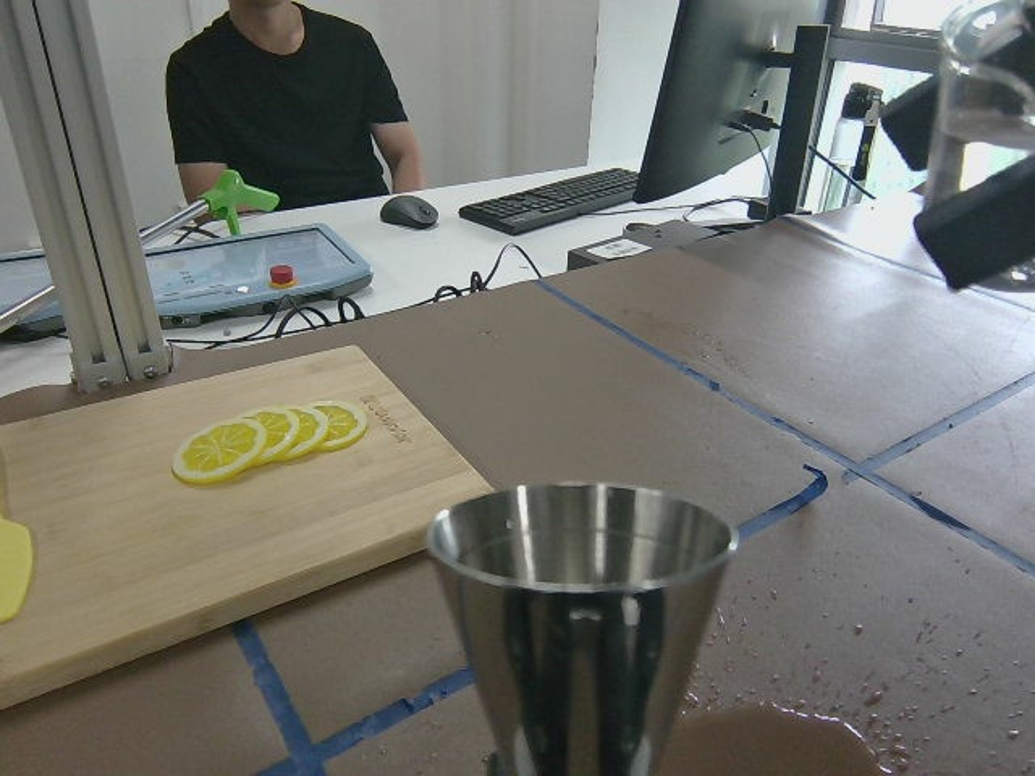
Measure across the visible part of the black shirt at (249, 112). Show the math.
Real span ~ 47.0 cm
Edge pixels: (168, 121), (397, 96)
Span in the image = sqrt((397 - 168)**2 + (121 - 96)**2) = 230 px
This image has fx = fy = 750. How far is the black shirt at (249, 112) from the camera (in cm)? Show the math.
Distance = focal length * real span / span in the image = 750 * 47.0 / 230 = 153.3 cm
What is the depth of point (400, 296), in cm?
100.9
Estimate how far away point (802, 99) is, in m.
1.036
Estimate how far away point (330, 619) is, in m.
0.391
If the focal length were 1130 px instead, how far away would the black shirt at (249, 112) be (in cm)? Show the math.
Distance = focal length * real span / span in the image = 1130 * 47.0 / 230 = 230.9 cm
